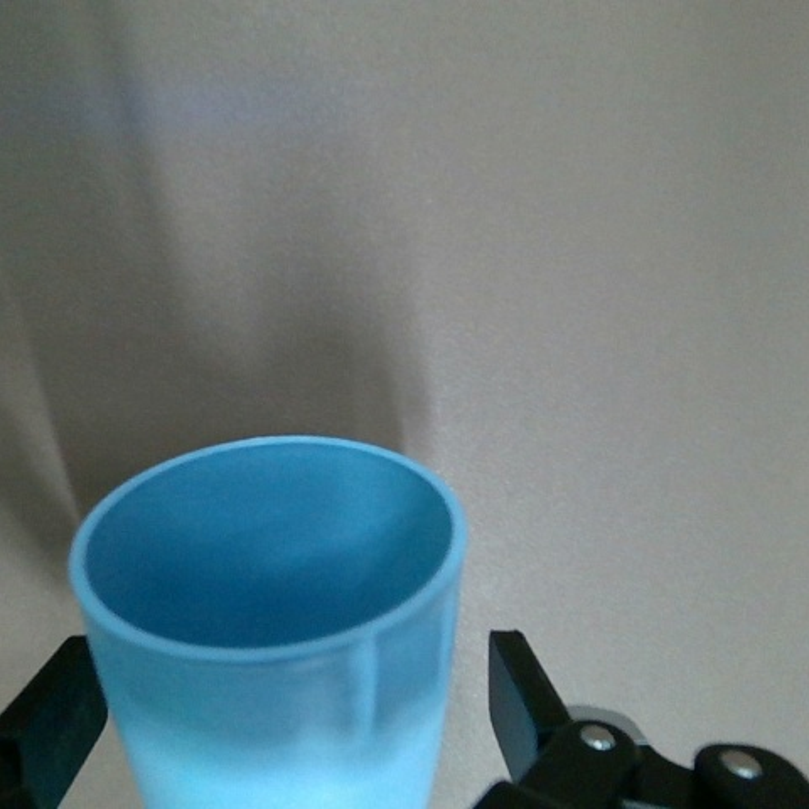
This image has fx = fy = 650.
From the tips of the fingers, how far is it to the small light-blue cup located at (x=263, y=582)? Answer in a sentence.
=> That's about 0.018 m.
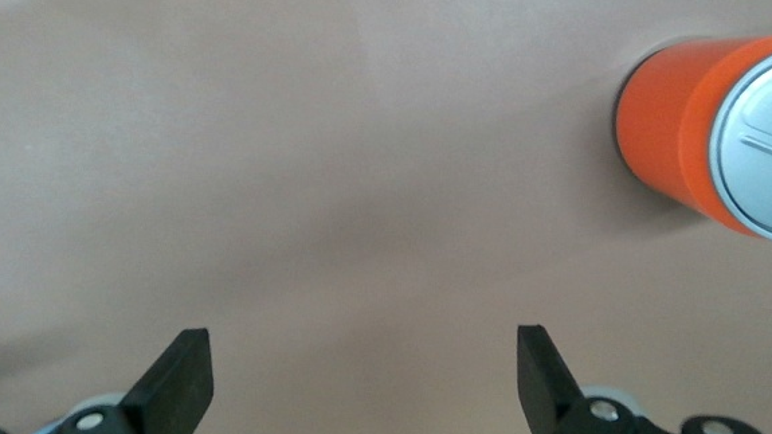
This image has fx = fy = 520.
From the tips of the fingers, how far is it to the orange can located at (x=720, y=125)? Answer in a sentence.
=> That's about 0.376 m.
